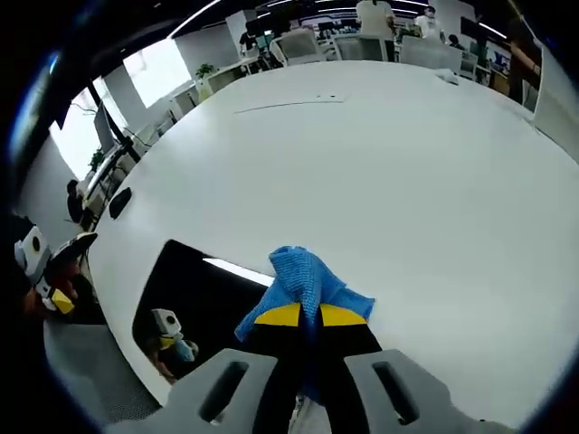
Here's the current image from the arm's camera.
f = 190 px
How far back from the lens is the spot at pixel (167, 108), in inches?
119.5 in

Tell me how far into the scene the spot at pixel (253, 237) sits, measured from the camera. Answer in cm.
19.0 cm

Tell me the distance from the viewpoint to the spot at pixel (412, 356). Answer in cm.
9.5 cm

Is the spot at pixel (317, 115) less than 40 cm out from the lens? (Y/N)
Y

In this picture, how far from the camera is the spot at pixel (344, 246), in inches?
6.4 in

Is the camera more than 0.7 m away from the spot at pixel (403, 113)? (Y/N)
N

